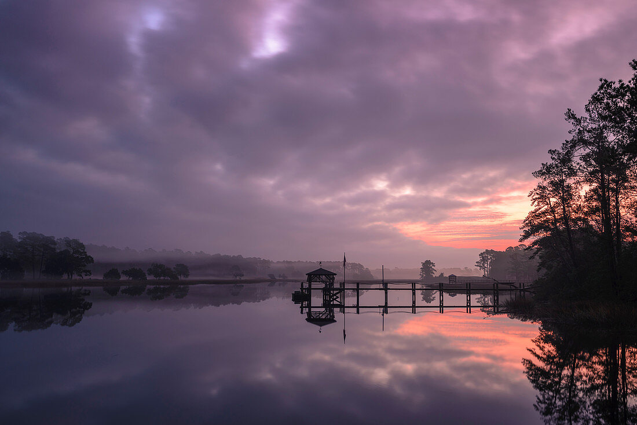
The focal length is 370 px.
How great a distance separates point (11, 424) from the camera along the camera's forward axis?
31.1 feet

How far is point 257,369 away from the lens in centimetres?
1460

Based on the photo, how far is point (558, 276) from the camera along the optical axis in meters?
39.5

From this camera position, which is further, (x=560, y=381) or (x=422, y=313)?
(x=422, y=313)

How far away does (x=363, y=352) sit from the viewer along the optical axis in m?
17.5

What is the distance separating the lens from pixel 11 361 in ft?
54.4

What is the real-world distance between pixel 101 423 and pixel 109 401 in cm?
188

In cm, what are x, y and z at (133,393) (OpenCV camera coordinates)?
(-590, 577, 1184)

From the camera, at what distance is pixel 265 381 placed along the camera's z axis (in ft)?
42.2

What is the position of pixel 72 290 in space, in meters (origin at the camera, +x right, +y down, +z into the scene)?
(-52.63, 16.76, 79.38)

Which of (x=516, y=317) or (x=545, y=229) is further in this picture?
(x=545, y=229)

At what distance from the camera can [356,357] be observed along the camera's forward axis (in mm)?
16469

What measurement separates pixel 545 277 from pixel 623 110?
2940 cm

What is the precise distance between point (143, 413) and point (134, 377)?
14.4 feet

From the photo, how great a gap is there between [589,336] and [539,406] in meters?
13.0

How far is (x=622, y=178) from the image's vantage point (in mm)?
29969

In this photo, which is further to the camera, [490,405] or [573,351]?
[573,351]

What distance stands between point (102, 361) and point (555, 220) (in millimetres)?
42982

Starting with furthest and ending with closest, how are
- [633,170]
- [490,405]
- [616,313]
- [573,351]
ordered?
[633,170], [616,313], [573,351], [490,405]

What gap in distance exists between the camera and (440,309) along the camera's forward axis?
138 feet

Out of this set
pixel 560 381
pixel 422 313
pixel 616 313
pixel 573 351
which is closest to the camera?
pixel 560 381

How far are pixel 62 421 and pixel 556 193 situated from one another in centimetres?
4362

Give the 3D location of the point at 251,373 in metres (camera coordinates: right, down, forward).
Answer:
(-2.54, 6.09, 14.09)
